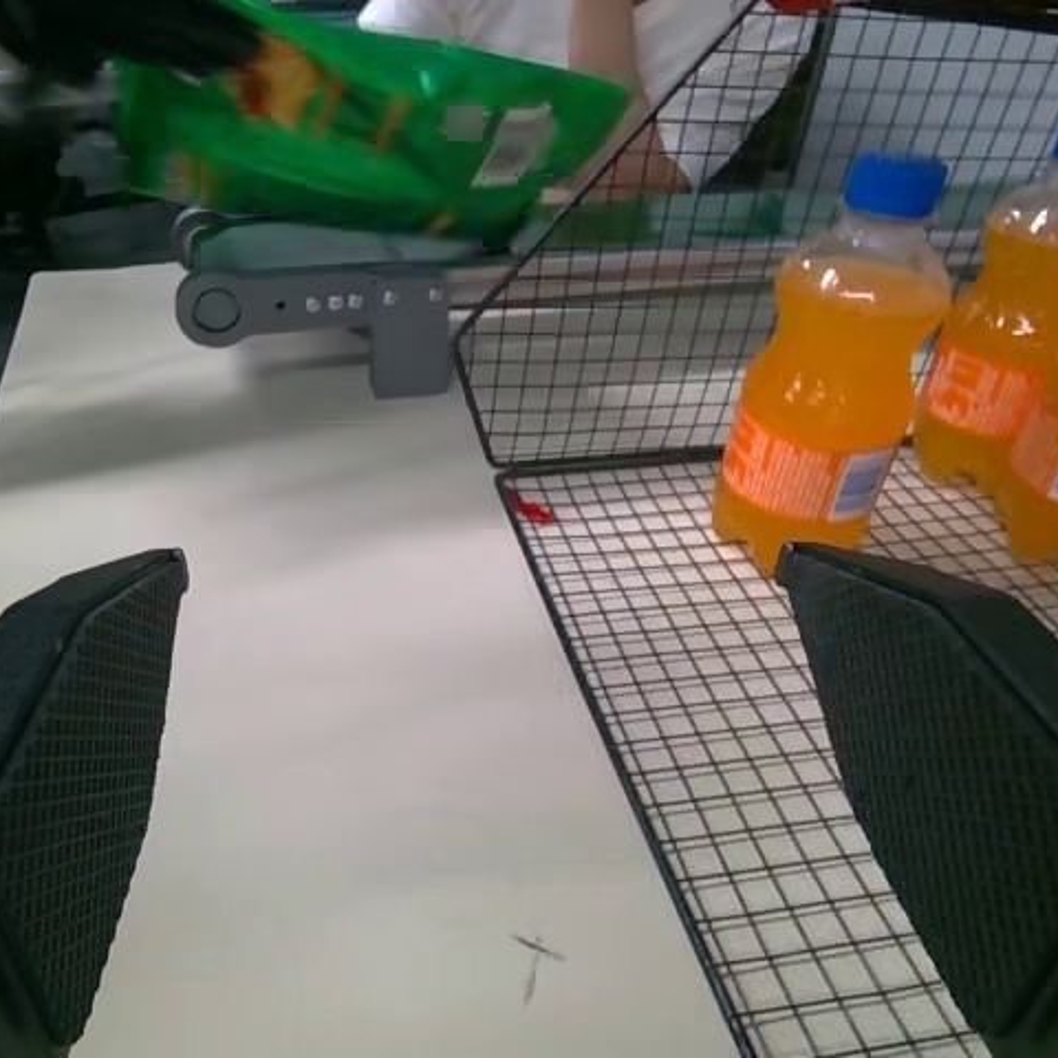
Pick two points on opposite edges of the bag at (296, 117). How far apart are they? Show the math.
Physical size ≈ 22.7 cm
Opposite edges: (119, 78), (568, 178)
Size in pixels = √((568 - 119)² + (178 - 78)²) = 460 px
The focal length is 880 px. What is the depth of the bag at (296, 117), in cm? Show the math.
Depth = focal length × physical size / size in pixels = 880 × 22.7 / 460 = 43.4 cm
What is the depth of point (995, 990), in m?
0.067
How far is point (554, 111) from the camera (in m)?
0.417
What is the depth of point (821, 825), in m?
0.264
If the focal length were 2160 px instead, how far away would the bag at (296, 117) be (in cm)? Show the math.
Depth = focal length × physical size / size in pixels = 2160 × 22.7 / 460 = 106.6 cm
